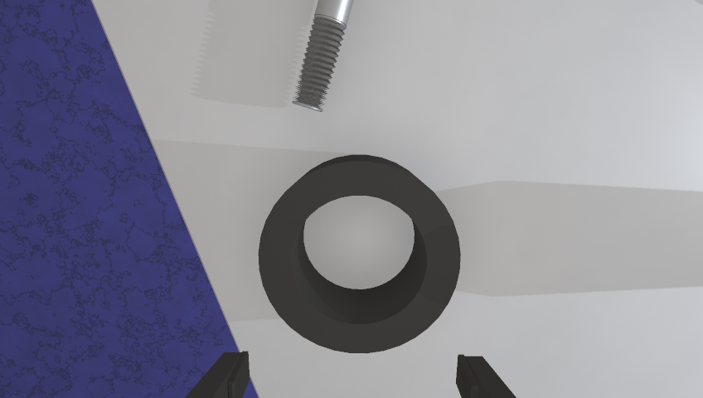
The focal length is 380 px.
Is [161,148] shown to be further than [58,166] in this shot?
No

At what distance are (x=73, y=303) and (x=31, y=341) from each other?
0.16 m

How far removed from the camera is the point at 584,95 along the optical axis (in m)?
0.24

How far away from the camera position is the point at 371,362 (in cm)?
27.5

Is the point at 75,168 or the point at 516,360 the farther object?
the point at 75,168

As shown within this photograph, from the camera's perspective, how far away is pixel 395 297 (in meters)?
0.23

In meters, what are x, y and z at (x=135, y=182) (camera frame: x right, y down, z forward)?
(-0.511, -0.038, 0.889)

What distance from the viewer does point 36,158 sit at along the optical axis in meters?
0.88

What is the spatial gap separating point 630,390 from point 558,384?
53mm

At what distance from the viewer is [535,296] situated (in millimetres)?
263

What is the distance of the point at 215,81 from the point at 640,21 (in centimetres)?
26.5

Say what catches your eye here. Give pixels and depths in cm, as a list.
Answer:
- bolt [322,51]: 21.3 cm

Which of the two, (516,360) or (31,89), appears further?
(31,89)

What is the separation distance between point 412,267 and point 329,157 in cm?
9.0

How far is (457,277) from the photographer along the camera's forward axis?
0.21m

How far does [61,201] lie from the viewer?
2.954ft

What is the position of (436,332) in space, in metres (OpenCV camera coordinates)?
(0.061, 0.096, 0.270)

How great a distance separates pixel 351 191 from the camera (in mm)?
203
